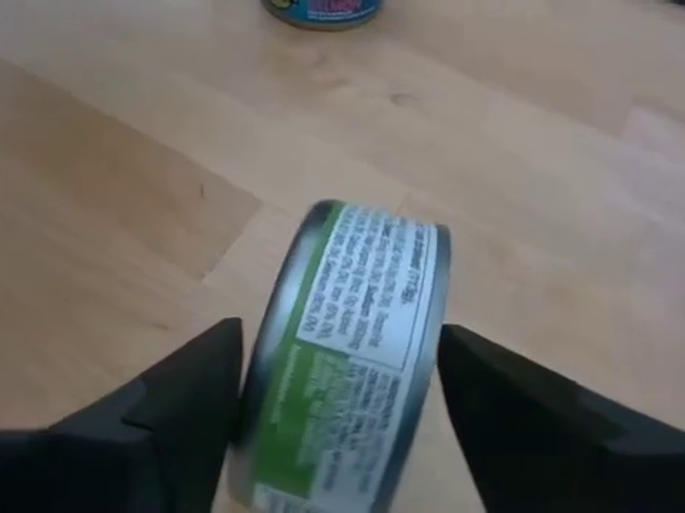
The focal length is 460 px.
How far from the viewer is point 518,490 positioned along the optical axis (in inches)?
3.04

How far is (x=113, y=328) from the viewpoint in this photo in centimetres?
16.6

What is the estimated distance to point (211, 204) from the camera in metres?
0.201

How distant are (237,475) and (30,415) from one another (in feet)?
0.348

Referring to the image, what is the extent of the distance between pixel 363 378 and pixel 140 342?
114 millimetres

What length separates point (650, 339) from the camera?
0.633ft

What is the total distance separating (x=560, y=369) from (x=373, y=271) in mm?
125

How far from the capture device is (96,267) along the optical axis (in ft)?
0.584

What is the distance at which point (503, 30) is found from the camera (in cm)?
29.4

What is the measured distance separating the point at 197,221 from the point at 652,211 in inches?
8.29

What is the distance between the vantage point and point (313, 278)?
0.090 meters

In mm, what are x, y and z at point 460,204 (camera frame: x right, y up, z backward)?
(53, 24, -218)

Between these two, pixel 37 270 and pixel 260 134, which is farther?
pixel 260 134

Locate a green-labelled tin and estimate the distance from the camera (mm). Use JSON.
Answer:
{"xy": [346, 358], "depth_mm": 83}

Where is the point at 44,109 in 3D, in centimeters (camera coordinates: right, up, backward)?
(-14.9, 7.4, -21.9)

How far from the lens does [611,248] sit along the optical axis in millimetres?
215

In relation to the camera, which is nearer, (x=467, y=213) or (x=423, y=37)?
(x=467, y=213)

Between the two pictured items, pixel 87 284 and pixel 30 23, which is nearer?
pixel 87 284
